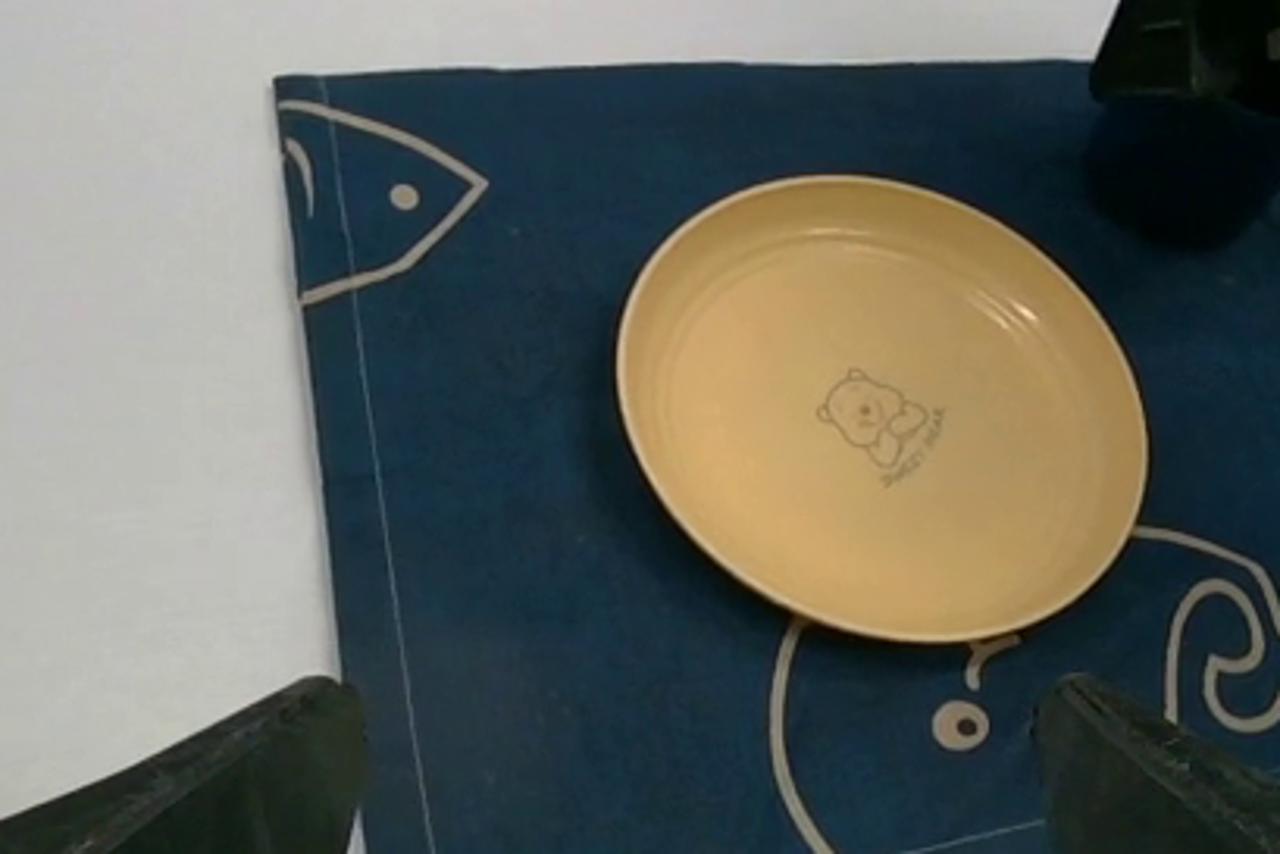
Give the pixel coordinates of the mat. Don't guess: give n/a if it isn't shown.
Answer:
[524, 727]
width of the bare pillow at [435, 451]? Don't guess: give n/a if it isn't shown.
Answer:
n/a
